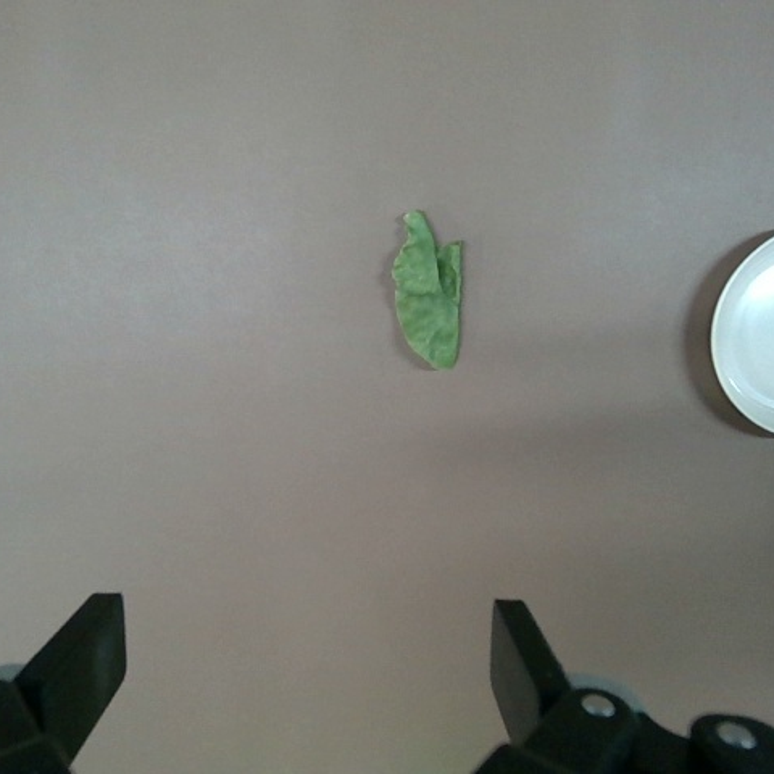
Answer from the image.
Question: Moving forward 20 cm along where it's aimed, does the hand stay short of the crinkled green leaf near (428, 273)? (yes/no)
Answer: Yes

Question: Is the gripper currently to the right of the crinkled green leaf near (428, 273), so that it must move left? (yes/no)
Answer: No

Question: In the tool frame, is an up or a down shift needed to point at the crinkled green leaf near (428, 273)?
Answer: Up

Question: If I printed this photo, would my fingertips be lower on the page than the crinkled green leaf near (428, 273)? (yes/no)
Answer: Yes

